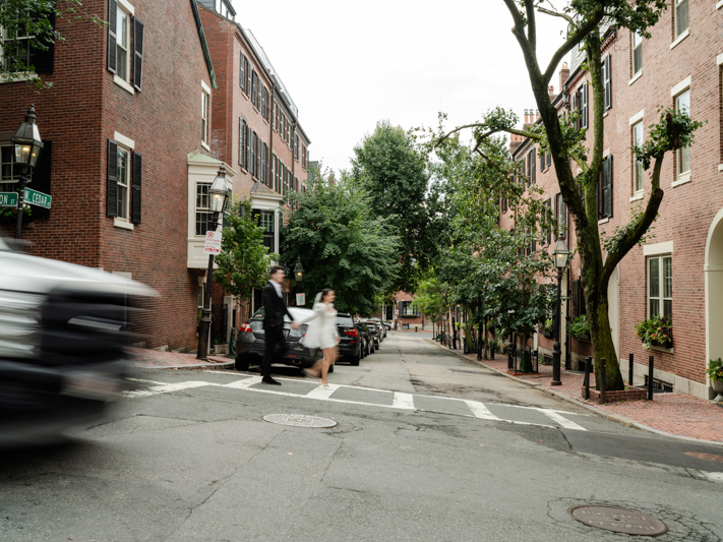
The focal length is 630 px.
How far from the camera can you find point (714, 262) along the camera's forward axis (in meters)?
13.5

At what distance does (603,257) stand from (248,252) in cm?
1116

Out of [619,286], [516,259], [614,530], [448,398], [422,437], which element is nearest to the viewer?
[614,530]

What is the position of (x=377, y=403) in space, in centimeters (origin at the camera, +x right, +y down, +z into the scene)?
(27, 217, 1027)

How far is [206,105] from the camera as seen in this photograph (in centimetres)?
2418

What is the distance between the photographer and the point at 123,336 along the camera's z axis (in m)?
4.77

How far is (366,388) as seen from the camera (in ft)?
40.6

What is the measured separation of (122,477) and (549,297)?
19003 millimetres

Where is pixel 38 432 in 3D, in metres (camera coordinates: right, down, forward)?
(-2.02, 1.01, 3.97)

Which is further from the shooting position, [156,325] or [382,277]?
[382,277]

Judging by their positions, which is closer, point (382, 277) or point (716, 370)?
point (716, 370)

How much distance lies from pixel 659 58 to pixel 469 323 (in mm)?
21833

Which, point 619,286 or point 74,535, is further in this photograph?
point 619,286

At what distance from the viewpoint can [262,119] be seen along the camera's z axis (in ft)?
110

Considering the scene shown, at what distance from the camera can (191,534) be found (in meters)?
3.81

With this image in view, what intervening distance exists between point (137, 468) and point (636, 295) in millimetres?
16305

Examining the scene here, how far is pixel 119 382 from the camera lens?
4.65 m

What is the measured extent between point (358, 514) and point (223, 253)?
630 inches

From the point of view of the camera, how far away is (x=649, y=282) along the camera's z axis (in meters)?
17.2

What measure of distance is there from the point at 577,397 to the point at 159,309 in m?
11.6

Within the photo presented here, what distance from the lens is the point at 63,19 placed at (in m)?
15.1

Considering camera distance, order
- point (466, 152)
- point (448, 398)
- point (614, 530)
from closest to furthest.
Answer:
point (614, 530) < point (448, 398) < point (466, 152)

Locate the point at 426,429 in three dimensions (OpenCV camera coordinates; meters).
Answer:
(0.84, 2.05, 8.10)
